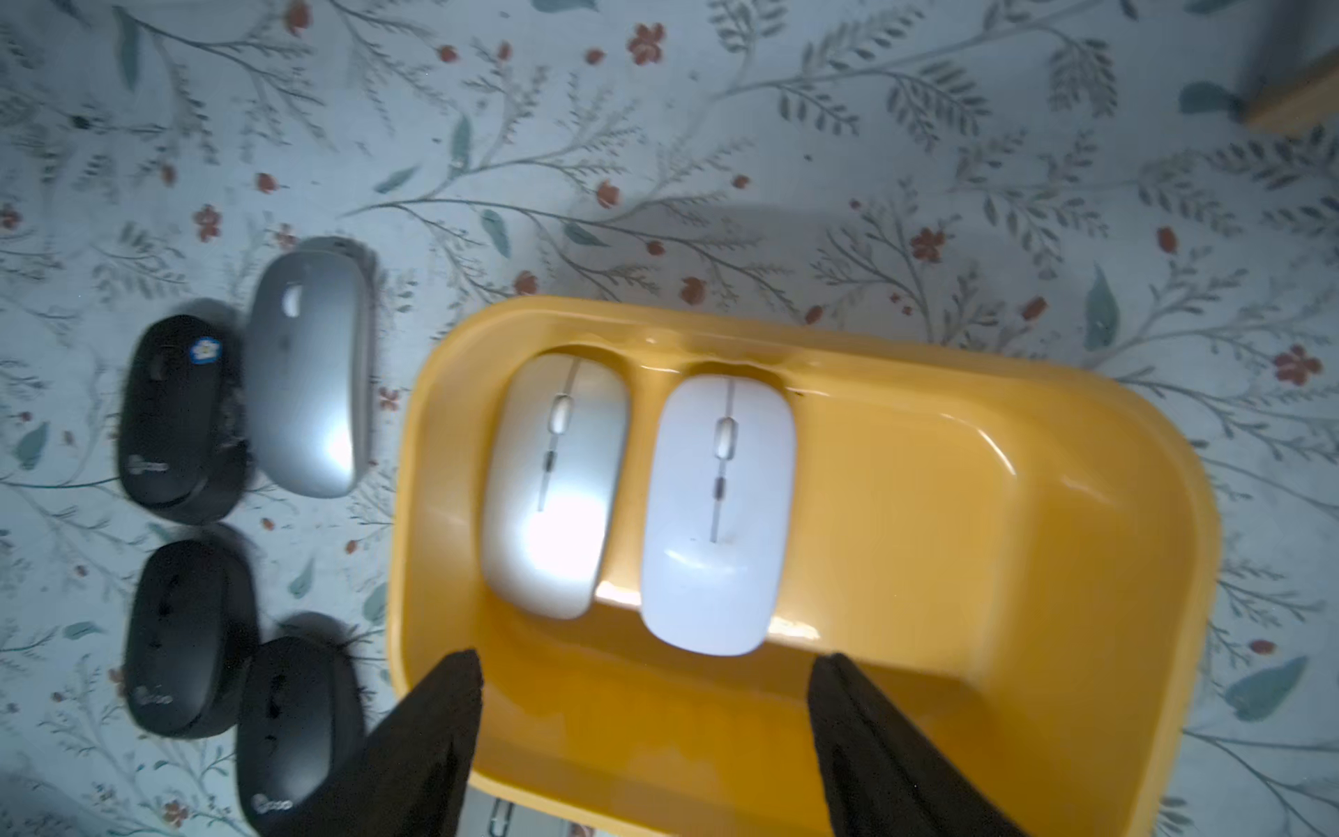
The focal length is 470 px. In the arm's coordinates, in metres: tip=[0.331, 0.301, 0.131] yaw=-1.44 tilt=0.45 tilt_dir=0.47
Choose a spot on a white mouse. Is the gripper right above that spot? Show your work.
White mouse: pixel (722, 469)
Spot straight below the gripper: (688, 536)
Error right in the picture ≈ 0.013 m
Error up in the picture ≈ 0.025 m
Picture right, in the arm's axes = (cos(yaw), sin(yaw)) = (cos(-1.44), sin(-1.44)) = (0.130, -0.991)
Picture up, in the arm's axes = (-sin(yaw), cos(yaw)) = (0.991, 0.130)
Move = error right × picture right + error up × picture up = 0.013 × (0.130, -0.991) + 0.025 × (0.991, 0.130) = (0.026, -0.010) m
Goal = tip + move = (0.331, 0.301) + (0.026, -0.010) = (0.357, 0.291) m
Length of the move = √(0.026² + (-0.010)²) = 0.028 m
Lined up (within 0.02 m)? 0.028 ≥ 0.02, so no
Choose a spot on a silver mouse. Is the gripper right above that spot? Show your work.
Silver mouse: pixel (565, 408)
Spot straight below the gripper: (688, 536)
Error right in the picture ≈ -0.051 m
Error up in the picture ≈ 0.046 m
Picture right, in the arm's axes = (cos(yaw), sin(yaw)) = (cos(-1.44), sin(-1.44)) = (0.130, -0.991)
Picture up, in the arm's axes = (-sin(yaw), cos(yaw)) = (0.991, 0.130)
Move = error right × picture right + error up × picture up = -0.051 × (0.130, -0.991) + 0.046 × (0.991, 0.130) = (0.039, 0.057) m
Goal = tip + move = (0.331, 0.301) + (0.039, 0.057) = (0.370, 0.358) m
Length of the move = √(0.039² + 0.057²) = 0.069 m
Lined up (within 0.02 m)? 0.069 ≥ 0.02, so no
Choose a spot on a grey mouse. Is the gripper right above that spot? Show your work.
Grey mouse: pixel (309, 329)
Spot straight below the gripper: (688, 536)
Error right in the picture ≈ -0.178 m
Error up in the picture ≈ 0.079 m
Picture right, in the arm's axes = (cos(yaw), sin(yaw)) = (cos(-1.44), sin(-1.44)) = (0.130, -0.991)
Picture up, in the arm's axes = (-sin(yaw), cos(yaw)) = (0.991, 0.130)
Move = error right × picture right + error up × picture up = -0.178 × (0.130, -0.991) + 0.079 × (0.991, 0.130) = (0.055, 0.187) m
Goal = tip + move = (0.331, 0.301) + (0.055, 0.187) = (0.386, 0.488) m
Length of the move = √(0.055² + 0.187²) = 0.195 m
Lined up (within 0.02 m)? 0.195 ≥ 0.02, so no
